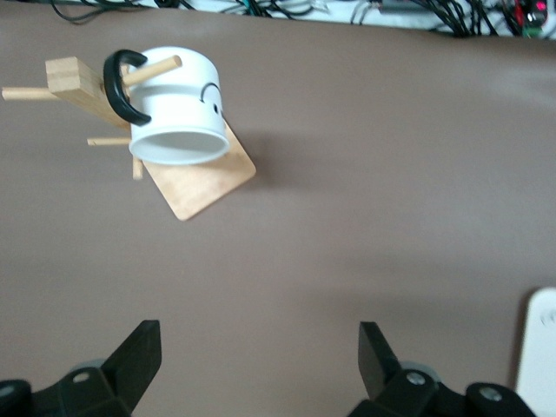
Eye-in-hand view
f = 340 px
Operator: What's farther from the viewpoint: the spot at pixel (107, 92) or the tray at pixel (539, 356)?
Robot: the tray at pixel (539, 356)
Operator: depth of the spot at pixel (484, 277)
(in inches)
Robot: about 22.0 in
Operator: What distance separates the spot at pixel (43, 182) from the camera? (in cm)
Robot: about 60.4 cm
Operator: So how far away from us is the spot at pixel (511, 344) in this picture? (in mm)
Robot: about 552 mm
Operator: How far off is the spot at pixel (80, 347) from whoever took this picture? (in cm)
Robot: about 58.9 cm
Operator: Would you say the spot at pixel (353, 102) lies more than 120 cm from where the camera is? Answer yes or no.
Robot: no
